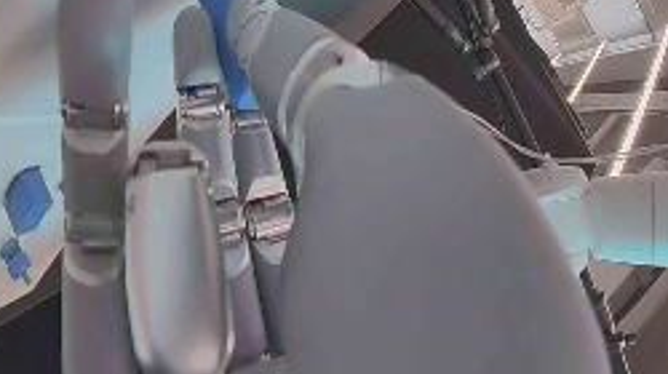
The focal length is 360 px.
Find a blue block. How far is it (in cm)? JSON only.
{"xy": [25, 199], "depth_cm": 13.1}
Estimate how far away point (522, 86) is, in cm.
136.7
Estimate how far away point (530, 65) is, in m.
1.438
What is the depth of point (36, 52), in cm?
9.8
